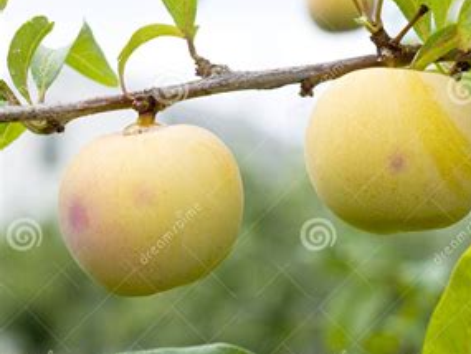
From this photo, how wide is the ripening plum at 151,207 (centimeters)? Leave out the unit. 4.6
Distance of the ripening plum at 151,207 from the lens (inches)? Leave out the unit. 16.0
